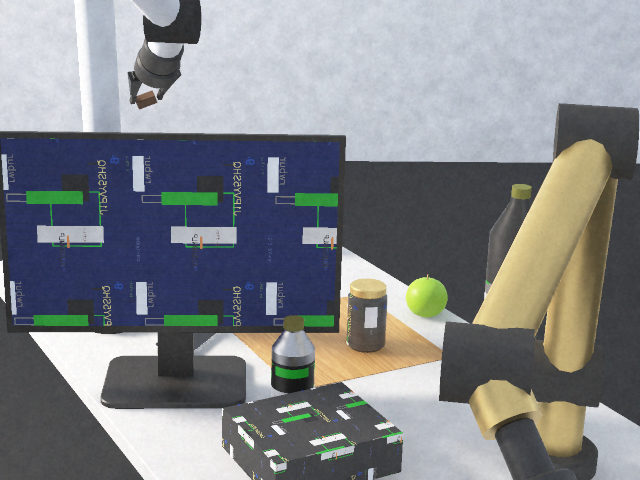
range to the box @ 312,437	5.1 ft
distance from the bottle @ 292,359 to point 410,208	10.9 ft
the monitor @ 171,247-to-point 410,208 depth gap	10.6 ft
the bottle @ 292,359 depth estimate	5.6 ft
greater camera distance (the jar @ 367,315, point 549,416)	The jar @ 367,315
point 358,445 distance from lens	5.1 ft
